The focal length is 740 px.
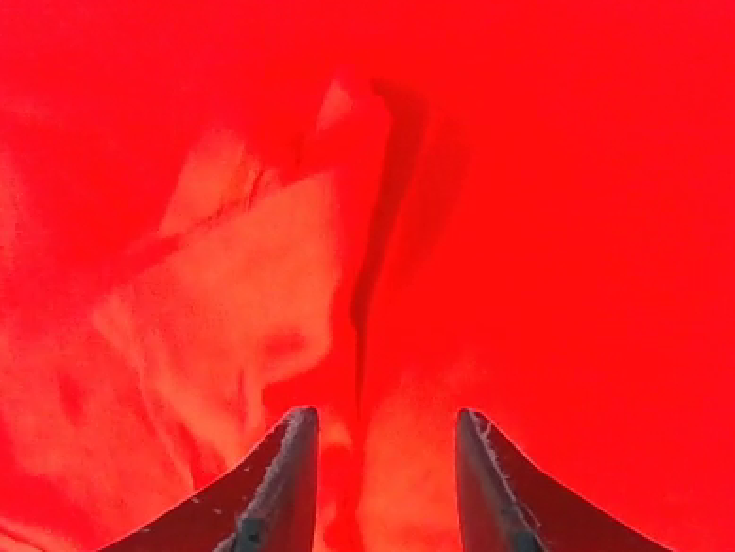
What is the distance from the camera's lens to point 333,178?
211 mm

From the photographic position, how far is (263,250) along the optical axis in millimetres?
220

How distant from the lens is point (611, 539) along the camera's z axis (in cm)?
8.0

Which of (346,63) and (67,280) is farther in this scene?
(67,280)

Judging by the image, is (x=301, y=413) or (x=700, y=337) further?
(x=700, y=337)

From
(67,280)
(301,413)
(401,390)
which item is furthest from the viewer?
(67,280)

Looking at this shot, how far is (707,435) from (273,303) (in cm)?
12.8

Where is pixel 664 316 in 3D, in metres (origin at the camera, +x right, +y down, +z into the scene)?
(0.079, 0.011, 0.194)

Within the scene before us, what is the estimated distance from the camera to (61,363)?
0.805 feet

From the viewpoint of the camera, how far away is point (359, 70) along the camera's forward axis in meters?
0.208

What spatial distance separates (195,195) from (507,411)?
0.112 metres

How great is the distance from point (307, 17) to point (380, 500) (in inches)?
5.56

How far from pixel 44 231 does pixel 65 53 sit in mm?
55

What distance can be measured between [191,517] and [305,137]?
142 mm

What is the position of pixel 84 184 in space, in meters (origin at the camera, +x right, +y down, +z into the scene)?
(-0.088, -0.028, 0.235)

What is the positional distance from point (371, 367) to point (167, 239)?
0.074 m

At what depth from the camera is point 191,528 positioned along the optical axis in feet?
0.282

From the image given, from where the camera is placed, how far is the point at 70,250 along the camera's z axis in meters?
0.240

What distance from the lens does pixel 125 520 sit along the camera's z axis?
0.803ft

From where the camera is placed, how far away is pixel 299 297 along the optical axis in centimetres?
21.9

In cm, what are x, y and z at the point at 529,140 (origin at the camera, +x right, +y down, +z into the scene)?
(4.3, -3.6, 19.8)

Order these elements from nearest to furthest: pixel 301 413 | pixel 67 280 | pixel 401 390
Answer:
1. pixel 301 413
2. pixel 401 390
3. pixel 67 280
